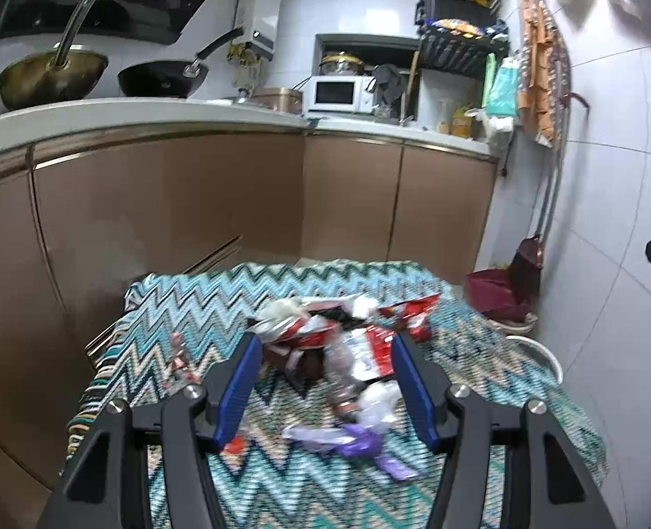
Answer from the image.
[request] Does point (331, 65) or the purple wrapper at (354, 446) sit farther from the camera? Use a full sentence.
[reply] For point (331, 65) versus the purple wrapper at (354, 446), the deeper object is point (331, 65).
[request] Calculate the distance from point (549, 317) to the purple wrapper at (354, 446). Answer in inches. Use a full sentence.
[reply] Measured in 3D, the distance from point (549, 317) to the purple wrapper at (354, 446) is 35.4 in.
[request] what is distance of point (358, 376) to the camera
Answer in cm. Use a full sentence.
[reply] Point (358, 376) is at a depth of 28.9 cm.
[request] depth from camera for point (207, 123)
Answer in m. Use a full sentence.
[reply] Point (207, 123) is at a depth of 0.547 m.
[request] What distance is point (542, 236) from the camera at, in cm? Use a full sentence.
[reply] The depth of point (542, 236) is 70.7 cm.
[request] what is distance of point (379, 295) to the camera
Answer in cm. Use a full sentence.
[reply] From where the picture was taken, point (379, 295) is about 49.0 cm away.
